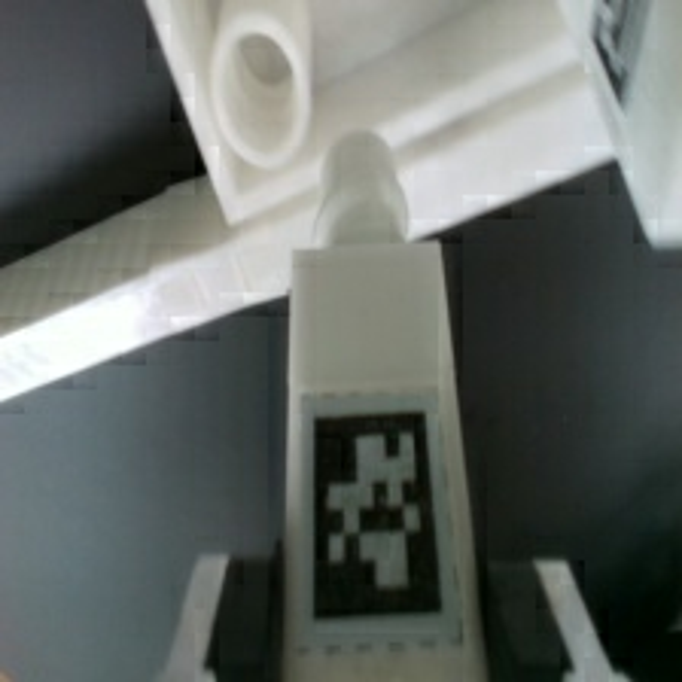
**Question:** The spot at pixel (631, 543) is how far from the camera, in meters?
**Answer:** 0.353 m

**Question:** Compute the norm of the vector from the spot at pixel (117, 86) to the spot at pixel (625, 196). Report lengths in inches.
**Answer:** 8.8 in

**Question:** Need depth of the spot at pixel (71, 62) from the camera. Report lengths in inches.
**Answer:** 7.5 in

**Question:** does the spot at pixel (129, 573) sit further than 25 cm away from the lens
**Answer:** Yes

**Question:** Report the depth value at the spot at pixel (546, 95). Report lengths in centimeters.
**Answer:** 16.8 cm

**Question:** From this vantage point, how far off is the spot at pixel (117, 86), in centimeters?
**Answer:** 19.4 cm

